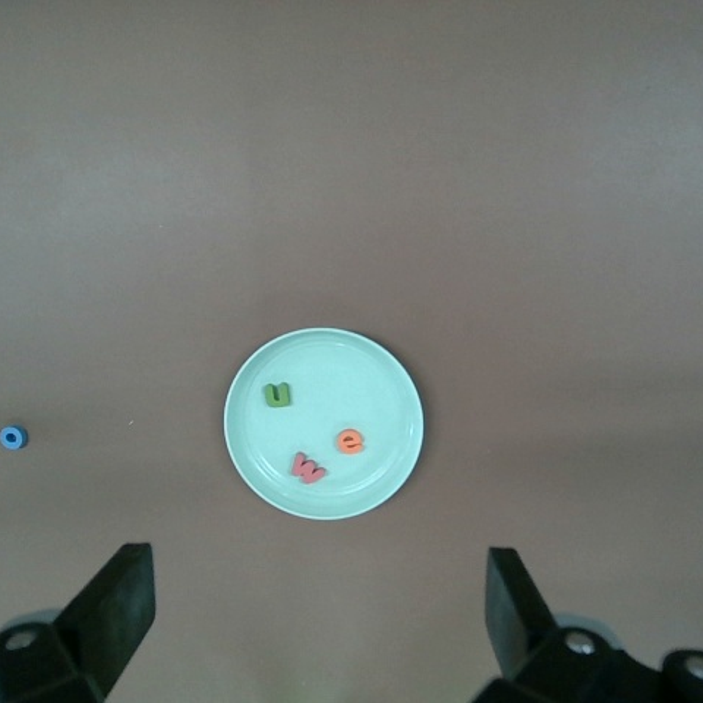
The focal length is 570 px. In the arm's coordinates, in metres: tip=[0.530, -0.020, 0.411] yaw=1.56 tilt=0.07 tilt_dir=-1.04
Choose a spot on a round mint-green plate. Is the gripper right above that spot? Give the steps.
Round mint-green plate: at (344, 380)
Spot straight below the gripper: (371, 353)
Gap right in the image ≈ -0.028 m
Gap up in the image ≈ -0.029 m
Image right, in the arm's axes = (cos(yaw), sin(yaw)) = (cos(1.56), sin(1.56)) = (0.011, 1.000)
Image up, in the arm's axes = (-sin(yaw), cos(yaw)) = (-1.000, 0.011)
Move = gap right × image right + gap up × image up = -0.028 × (0.011, 1.000) + (-0.029) × (-1.000, 0.011) = (0.029, -0.028) m
Goal = tip + move = (0.530, -0.020) + (0.029, -0.028) = (0.559, -0.048) m
Distance to move = √(0.029² + (-0.028)²) = 0.040 m
Lined up (within 0.02 m)? 0.040 ≥ 0.02, so no
